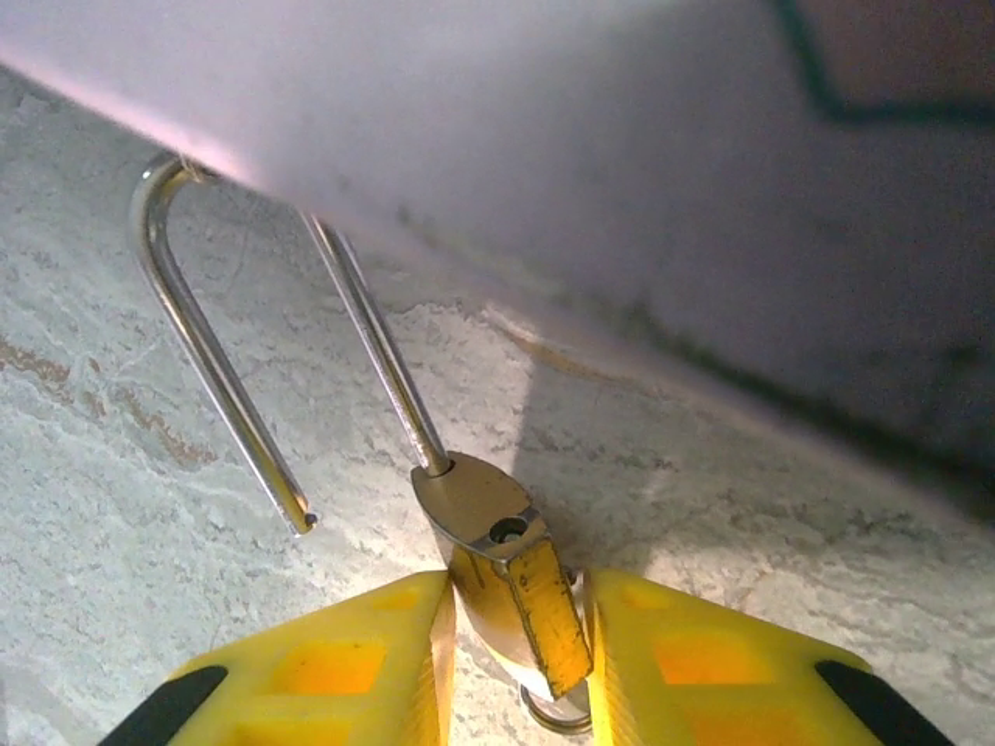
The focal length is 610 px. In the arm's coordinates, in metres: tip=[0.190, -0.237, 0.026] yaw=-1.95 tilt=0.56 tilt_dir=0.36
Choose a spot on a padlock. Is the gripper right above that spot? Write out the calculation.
Padlock: pixel (506, 566)
Where the gripper would land: (513, 603)
Error right in the image ~ 0.003 m
Error up in the image ~ 0.010 m
Image right, in the arm's axes = (cos(yaw), sin(yaw)) = (cos(-1.95), sin(-1.95)) = (-0.370, -0.929)
Image up, in the arm's axes = (-sin(yaw), cos(yaw)) = (0.929, -0.370)
Move = error right * image right + error up * image up = 0.003 * (-0.370, -0.929) + 0.010 * (0.929, -0.370) = (0.008, -0.006) m
New position = tip + move = (0.190, -0.237) + (0.008, -0.006) = (0.198, -0.243) m
Distance to move = sqrt(0.008**2 + (-0.006)**2) = 0.010 m
Lined up (within 0.02 m)? 0.010 < 0.02, so yes
